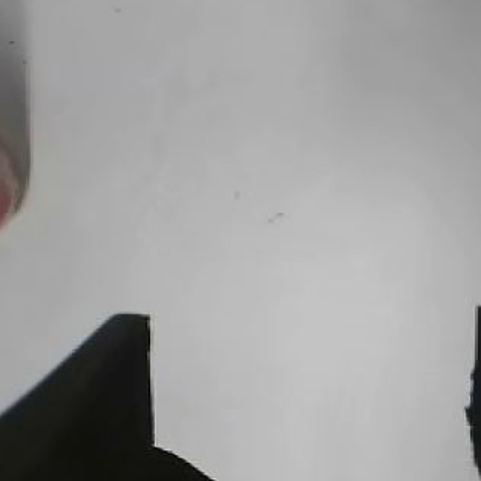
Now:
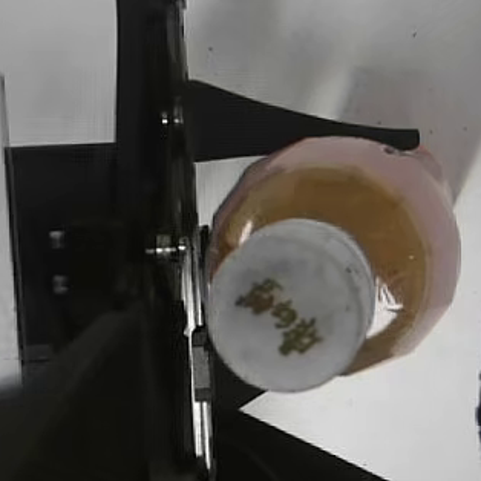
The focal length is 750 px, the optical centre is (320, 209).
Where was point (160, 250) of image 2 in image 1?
out of view
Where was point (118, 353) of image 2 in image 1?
on the gripper
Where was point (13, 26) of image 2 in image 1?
out of view
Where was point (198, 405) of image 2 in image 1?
out of view
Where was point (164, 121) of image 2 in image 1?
out of view
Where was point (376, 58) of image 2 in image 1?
out of view
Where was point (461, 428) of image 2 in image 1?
hidden
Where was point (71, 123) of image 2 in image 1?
out of view
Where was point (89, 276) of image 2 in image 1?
out of view
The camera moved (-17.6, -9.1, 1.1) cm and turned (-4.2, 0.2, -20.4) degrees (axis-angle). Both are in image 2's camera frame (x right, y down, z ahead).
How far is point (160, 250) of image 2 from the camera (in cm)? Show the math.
Same point in image 1: out of view, so can't triangulate
Depth by eye ≈ 19.4 cm
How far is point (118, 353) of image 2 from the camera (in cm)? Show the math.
Same point in image 1: it moves with the camera, so can't triangulate
Depth by eye ≈ 10.6 cm
